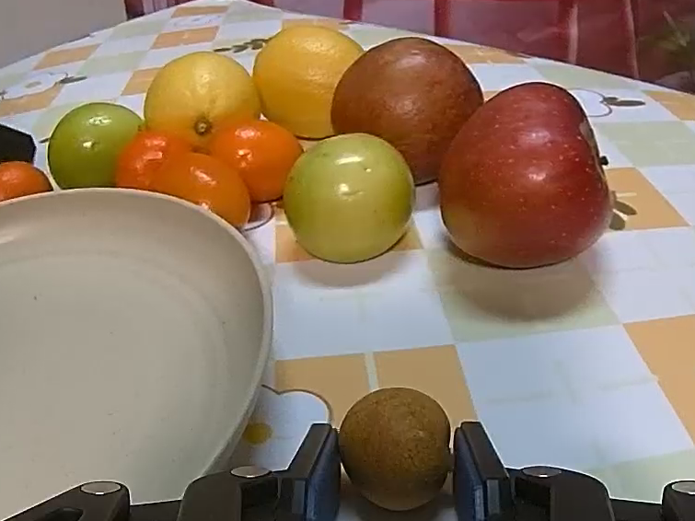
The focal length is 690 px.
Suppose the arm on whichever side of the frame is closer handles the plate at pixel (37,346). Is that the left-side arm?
yes

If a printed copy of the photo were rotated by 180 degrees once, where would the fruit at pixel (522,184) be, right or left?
left

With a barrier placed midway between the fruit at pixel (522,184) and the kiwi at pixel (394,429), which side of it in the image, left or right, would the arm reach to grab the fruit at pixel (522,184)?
right

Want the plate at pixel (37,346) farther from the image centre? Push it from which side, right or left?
right

